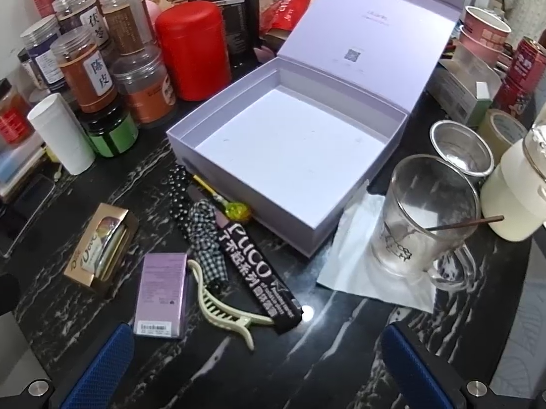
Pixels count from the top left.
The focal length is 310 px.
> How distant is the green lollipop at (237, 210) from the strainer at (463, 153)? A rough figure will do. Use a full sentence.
The green lollipop lies at a distance from the strainer of about 33 cm.
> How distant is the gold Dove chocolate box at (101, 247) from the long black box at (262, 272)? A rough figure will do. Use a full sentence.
The gold Dove chocolate box at (101, 247) lies at a distance from the long black box at (262, 272) of about 18 cm.
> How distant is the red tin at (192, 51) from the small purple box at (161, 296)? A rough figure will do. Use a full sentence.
The red tin lies at a distance from the small purple box at (161, 296) of about 34 cm.
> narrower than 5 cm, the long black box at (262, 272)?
Yes.
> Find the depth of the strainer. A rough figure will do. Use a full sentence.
Looking through the camera, the strainer is about 35 cm away.
